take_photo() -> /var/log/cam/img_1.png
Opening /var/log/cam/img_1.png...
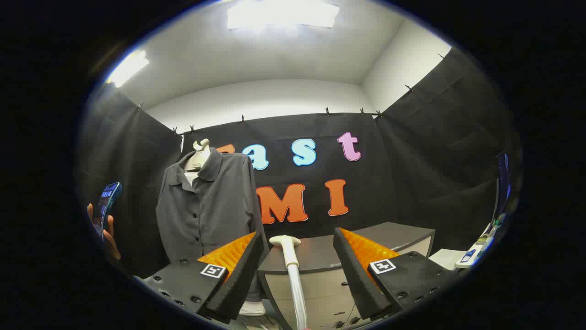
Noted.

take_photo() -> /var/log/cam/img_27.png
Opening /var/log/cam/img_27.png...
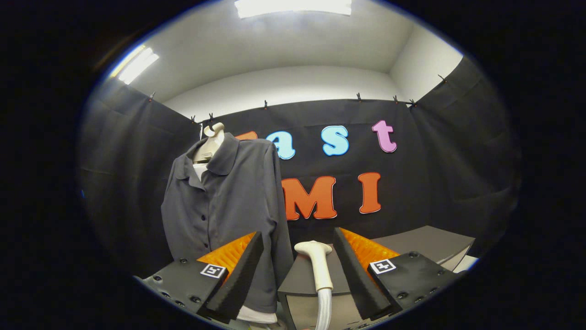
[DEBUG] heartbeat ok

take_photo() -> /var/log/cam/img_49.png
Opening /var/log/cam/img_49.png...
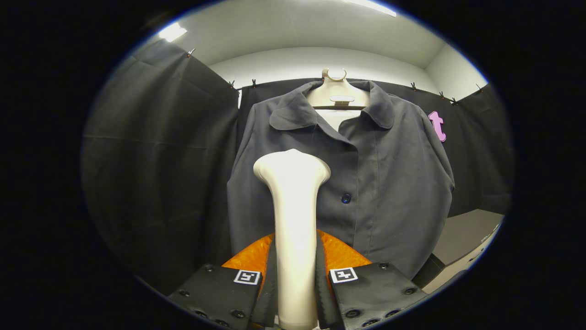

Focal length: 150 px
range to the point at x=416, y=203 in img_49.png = 19.7 centimeters.
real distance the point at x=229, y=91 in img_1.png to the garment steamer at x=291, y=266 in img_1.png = 286.4 centimeters.
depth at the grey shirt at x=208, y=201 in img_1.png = 43.2 centimeters.
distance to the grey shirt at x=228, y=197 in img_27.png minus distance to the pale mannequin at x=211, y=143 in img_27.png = -8.3 centimeters.
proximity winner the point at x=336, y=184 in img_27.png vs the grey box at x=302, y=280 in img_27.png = The grey box at x=302, y=280 in img_27.png.
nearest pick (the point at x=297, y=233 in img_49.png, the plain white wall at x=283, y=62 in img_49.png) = The point at x=297, y=233 in img_49.png.
